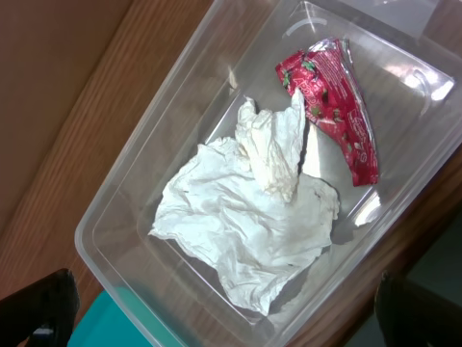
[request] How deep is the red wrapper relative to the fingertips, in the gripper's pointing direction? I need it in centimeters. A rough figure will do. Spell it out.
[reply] twenty-three centimetres
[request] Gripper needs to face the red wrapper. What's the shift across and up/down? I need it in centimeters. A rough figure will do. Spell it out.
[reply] right: eight centimetres, up: four centimetres
